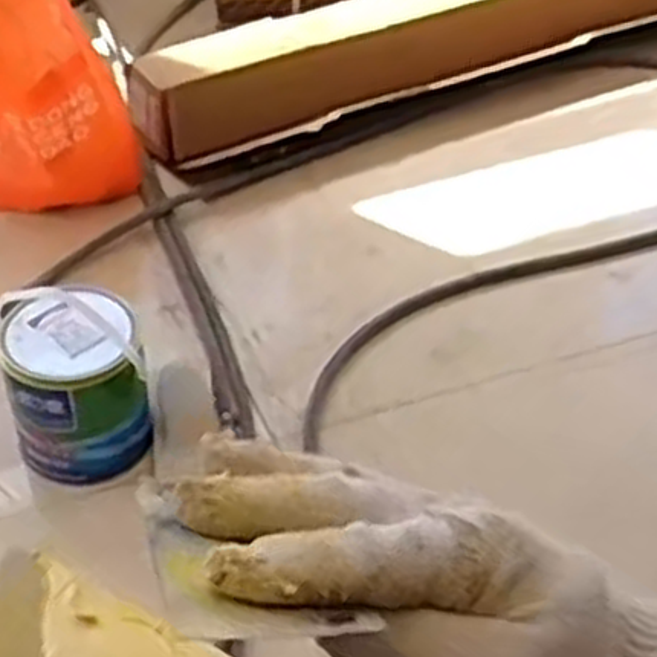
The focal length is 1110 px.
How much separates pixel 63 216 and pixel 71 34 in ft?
0.88

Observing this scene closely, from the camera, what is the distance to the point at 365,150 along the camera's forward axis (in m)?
1.68

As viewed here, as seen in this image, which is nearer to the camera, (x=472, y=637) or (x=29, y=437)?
(x=472, y=637)

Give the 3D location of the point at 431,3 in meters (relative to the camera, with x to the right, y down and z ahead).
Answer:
(0.153, -0.497, 1.816)

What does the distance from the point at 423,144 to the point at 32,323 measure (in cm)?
77.5

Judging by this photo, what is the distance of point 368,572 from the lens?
14.30 inches

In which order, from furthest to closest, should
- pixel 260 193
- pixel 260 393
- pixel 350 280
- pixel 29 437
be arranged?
pixel 260 193 → pixel 350 280 → pixel 260 393 → pixel 29 437

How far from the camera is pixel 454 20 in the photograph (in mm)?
1853

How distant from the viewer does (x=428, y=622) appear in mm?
373

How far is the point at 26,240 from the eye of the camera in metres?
1.58

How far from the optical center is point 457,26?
6.081ft

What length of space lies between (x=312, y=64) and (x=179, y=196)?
1.062 ft

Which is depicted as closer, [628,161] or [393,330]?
[393,330]

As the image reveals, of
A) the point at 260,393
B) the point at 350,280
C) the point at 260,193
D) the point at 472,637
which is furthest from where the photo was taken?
the point at 260,193

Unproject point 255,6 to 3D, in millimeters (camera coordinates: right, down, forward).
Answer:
(-124, -526, 1895)

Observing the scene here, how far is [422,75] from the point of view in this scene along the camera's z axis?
1852 millimetres

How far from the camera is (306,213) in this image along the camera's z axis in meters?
1.52

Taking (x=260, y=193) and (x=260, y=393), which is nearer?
(x=260, y=393)

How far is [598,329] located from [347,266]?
1.087 ft

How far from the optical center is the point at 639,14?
1975 mm

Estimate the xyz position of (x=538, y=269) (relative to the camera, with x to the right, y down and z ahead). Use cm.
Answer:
(27.5, -7.5, 154.3)

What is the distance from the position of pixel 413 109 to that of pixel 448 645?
4.612 feet

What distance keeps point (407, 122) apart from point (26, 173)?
22.17 inches
